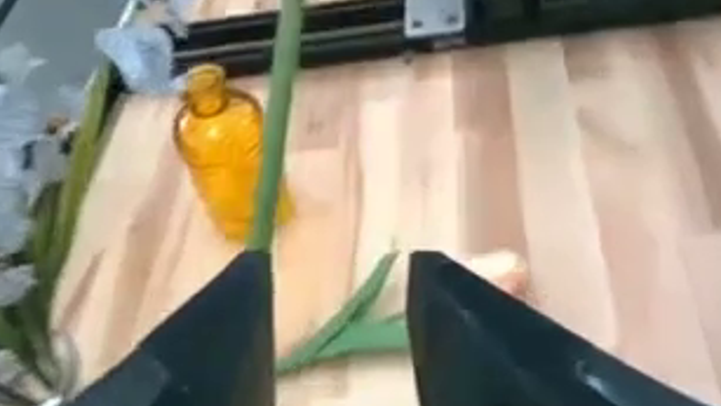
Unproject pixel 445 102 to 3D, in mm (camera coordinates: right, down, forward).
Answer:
(66, -82, 620)

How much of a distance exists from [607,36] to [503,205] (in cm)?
20.0

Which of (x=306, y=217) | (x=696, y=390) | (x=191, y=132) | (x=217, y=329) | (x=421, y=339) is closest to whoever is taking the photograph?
(x=217, y=329)

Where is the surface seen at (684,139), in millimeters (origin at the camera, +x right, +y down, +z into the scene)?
(220, -44, 548)

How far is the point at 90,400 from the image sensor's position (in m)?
0.06

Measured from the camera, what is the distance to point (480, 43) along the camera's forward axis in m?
0.66

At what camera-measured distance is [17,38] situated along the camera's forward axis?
2.69 meters

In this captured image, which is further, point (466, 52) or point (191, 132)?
point (466, 52)

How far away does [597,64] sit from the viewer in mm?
616

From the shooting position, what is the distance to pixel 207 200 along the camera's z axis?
535 millimetres

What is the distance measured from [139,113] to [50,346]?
40.3 centimetres

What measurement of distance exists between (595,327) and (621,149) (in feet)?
0.49

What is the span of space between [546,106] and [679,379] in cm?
23.6

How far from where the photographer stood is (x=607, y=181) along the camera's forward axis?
0.53 m

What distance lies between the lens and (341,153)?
1.979 feet

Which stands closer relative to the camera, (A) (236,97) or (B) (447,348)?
(B) (447,348)

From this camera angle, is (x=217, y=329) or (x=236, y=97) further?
(x=236, y=97)

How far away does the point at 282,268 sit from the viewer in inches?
20.95

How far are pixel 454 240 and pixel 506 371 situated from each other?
0.45m

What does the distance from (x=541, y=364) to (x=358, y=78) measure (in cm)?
60.2

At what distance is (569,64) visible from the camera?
0.62 metres

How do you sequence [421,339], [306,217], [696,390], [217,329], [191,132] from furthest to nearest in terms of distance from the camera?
[306,217]
[191,132]
[696,390]
[421,339]
[217,329]

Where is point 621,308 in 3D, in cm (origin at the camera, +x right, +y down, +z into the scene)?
(14.9, 6.1, 46.6)
